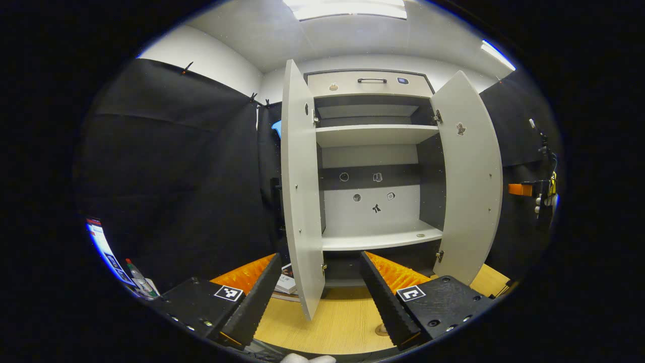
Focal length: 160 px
What's the z-distance of the booklet at [287, 280] from the camera?
[a] 643 millimeters
[b] 224 millimeters
[c] 1090 millimeters
[d] 380 millimeters
=> [a]
If you measured from the camera, would the point at [380, 222] or the cabinet at [375, 136] be closer?
[a] the cabinet at [375, 136]
[b] the point at [380, 222]
=> [a]
How far is the cabinet at [375, 136] located from the point at [193, 191]?
[a] 942 millimeters
[b] 1442 millimeters
=> [a]
